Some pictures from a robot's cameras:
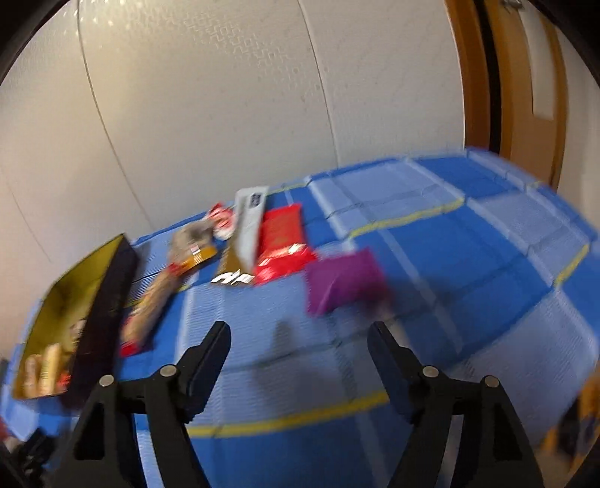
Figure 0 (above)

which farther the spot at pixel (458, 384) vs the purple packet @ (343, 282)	purple packet @ (343, 282)
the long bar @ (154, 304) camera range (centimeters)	19.7
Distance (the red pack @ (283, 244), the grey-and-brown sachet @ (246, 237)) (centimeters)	4.8
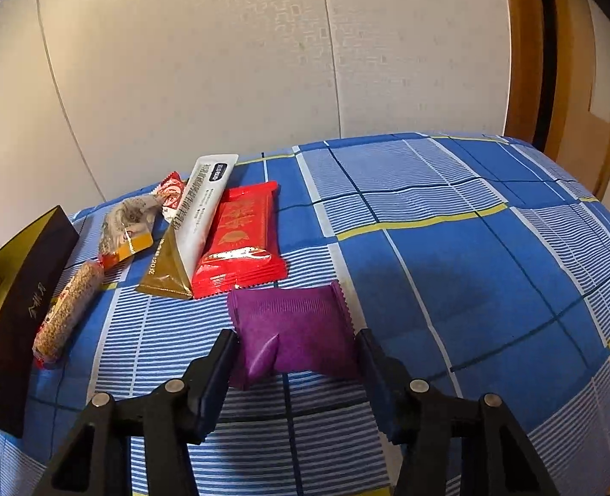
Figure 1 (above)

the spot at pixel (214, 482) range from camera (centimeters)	7.5
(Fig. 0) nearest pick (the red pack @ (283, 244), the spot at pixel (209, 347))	spot at pixel (209, 347)
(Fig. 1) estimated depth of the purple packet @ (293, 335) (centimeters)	10.5
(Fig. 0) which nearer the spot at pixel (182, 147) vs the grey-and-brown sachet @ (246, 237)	grey-and-brown sachet @ (246, 237)
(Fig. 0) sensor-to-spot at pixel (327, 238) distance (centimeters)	24.1
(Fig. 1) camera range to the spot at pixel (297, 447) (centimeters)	8.8
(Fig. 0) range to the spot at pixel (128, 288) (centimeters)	25.6
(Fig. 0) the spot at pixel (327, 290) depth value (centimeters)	16.0
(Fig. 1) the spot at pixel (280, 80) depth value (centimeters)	29.1
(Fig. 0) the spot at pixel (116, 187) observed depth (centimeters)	32.6
